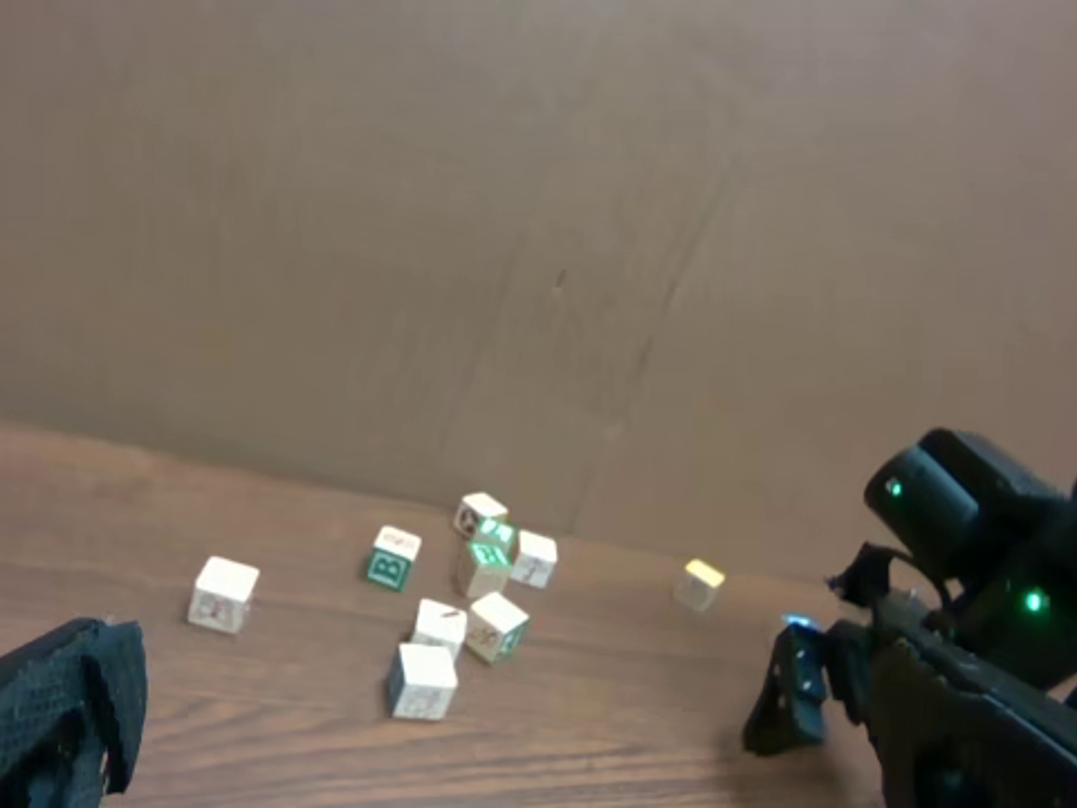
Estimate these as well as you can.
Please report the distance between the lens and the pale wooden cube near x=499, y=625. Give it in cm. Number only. 47.9
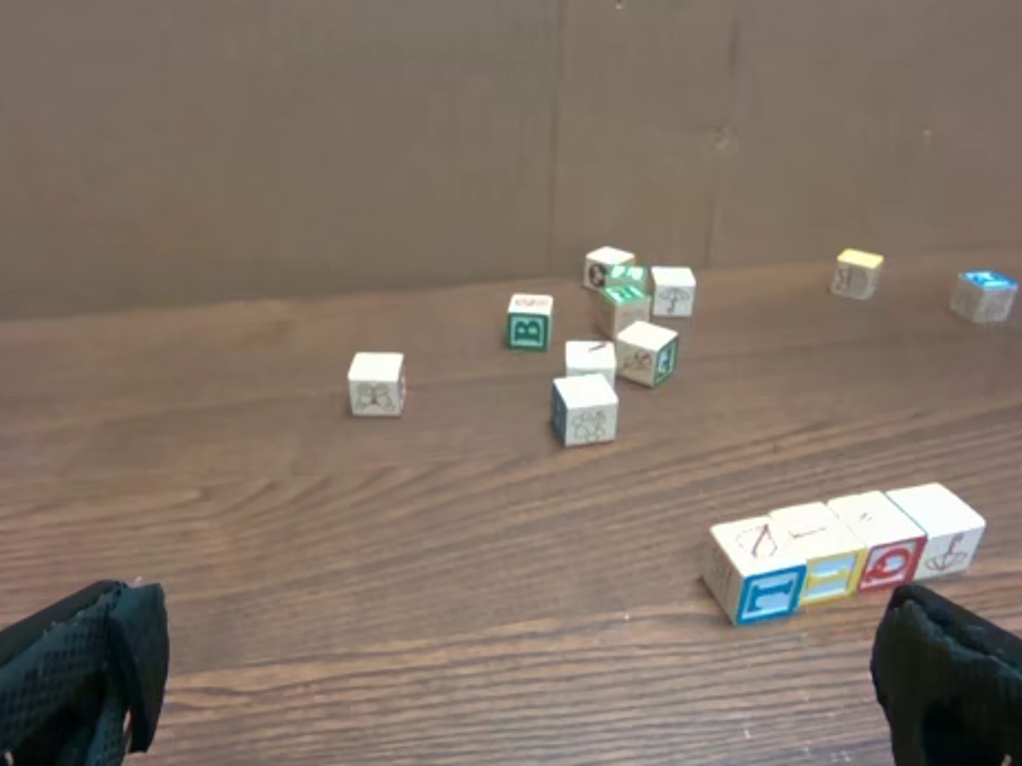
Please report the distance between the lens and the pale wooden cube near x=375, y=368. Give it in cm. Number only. 44.1
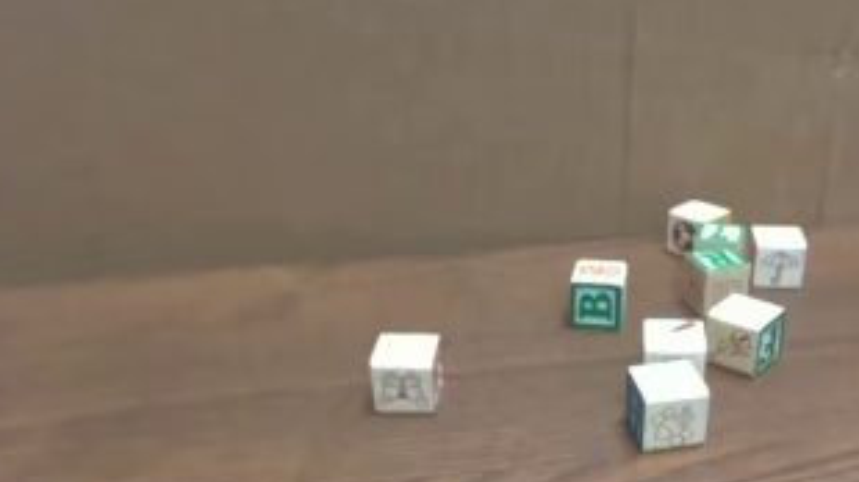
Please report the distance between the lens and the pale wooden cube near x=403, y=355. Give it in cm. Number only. 43.9
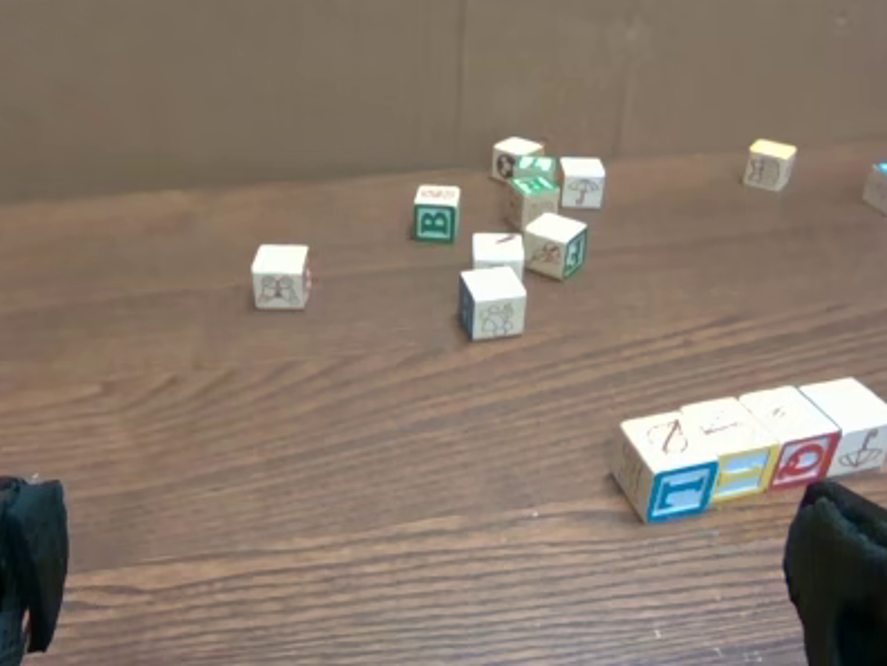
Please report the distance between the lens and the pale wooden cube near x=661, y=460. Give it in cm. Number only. 29.6
